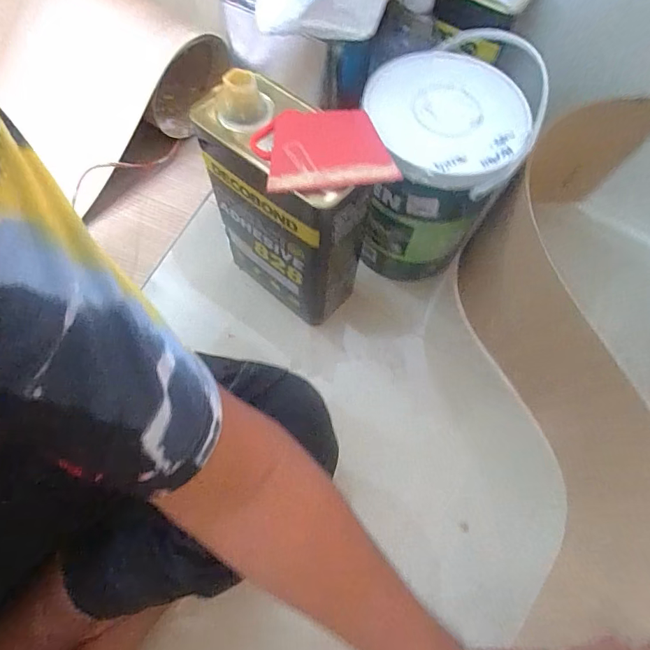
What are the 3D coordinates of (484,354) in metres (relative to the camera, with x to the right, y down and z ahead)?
(0.202, 0.038, 0.543)

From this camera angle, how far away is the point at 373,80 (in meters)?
0.455

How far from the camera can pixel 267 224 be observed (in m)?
0.431

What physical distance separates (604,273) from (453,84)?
365 mm

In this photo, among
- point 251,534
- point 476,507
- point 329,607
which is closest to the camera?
point 251,534

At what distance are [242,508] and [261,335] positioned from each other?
0.348 m

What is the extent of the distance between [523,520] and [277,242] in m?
0.409

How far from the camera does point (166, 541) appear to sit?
0.303 metres

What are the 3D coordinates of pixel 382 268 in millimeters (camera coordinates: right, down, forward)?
(82, -80, 608)

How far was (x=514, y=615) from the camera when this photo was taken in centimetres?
43.5

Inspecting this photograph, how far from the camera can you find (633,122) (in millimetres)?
518

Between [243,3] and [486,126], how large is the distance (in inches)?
11.81

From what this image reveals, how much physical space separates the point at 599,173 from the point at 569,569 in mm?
516

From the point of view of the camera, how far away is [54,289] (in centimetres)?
15.3

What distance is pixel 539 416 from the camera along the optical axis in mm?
502

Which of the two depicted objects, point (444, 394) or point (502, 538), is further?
point (444, 394)

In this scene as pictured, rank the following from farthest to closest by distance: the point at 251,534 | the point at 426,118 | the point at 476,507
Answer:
the point at 476,507 > the point at 426,118 > the point at 251,534

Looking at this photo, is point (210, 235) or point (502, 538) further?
point (210, 235)

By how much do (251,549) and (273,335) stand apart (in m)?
0.341

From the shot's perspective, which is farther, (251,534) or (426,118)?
(426,118)

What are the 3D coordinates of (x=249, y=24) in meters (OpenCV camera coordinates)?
(-0.084, -0.335, 0.476)

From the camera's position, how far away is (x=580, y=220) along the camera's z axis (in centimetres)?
62.9

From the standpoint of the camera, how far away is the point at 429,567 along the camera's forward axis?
0.473 metres
